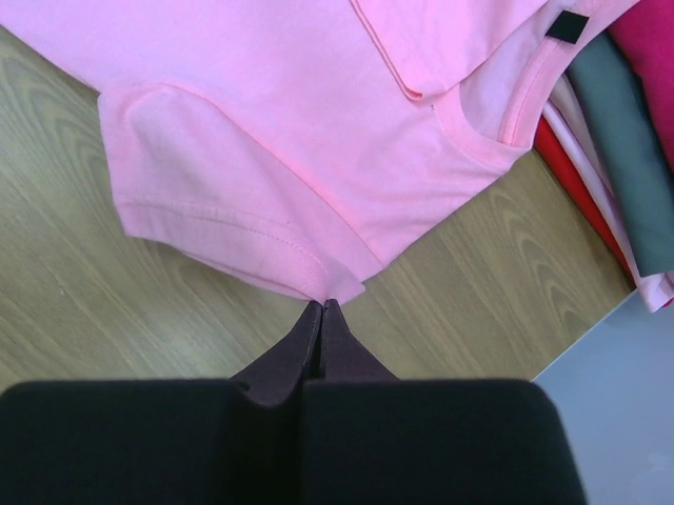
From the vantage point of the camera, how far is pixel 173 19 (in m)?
0.247

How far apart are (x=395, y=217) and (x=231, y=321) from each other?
5.31 inches

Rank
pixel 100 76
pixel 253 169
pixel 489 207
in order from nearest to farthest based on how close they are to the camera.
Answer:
1. pixel 253 169
2. pixel 100 76
3. pixel 489 207

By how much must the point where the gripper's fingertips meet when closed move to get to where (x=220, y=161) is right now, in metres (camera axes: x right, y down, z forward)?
(-0.049, -0.063, 0.041)

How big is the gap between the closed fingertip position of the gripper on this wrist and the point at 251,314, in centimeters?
14.8

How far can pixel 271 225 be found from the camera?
0.595 ft

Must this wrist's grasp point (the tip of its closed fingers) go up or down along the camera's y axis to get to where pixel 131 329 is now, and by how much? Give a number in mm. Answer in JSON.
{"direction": "down", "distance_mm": 29}

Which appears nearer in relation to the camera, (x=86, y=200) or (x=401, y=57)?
(x=86, y=200)

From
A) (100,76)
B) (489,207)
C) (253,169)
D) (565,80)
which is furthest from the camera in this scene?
(489,207)

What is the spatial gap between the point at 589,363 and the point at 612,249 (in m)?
0.099

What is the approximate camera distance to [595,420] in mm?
315

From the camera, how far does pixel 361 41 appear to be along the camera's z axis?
277 millimetres

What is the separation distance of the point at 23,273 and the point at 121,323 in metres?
0.063

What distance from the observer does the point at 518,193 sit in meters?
0.324

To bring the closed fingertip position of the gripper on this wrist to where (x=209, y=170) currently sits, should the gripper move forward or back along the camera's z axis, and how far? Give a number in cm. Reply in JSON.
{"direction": "forward", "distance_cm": 4.3}

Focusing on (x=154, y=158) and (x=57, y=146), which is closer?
(x=154, y=158)

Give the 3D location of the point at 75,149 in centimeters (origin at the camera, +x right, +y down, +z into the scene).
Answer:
(-16.0, -6.3, 24.7)

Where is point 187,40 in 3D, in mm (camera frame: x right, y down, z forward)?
(-93, -131, 251)

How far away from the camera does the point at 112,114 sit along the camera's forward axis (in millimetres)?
220

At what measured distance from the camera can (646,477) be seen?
0.884ft

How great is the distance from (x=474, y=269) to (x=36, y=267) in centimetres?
30.0

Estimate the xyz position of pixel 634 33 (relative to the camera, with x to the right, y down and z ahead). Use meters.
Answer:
(0.180, -0.135, 0.249)

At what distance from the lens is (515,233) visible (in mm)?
328

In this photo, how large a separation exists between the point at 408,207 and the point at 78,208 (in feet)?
0.700

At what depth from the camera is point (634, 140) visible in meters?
0.273

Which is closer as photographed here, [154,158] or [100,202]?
[154,158]

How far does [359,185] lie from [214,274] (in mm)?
116
